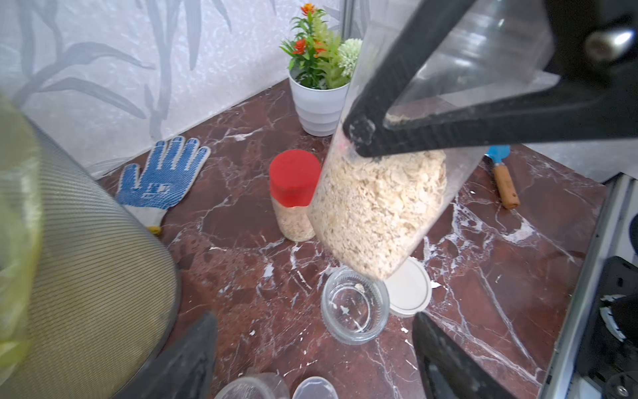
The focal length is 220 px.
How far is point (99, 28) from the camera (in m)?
0.357
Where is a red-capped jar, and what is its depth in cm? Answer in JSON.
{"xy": [295, 167], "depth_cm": 27.9}
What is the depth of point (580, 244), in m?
0.369
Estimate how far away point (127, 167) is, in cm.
44.2
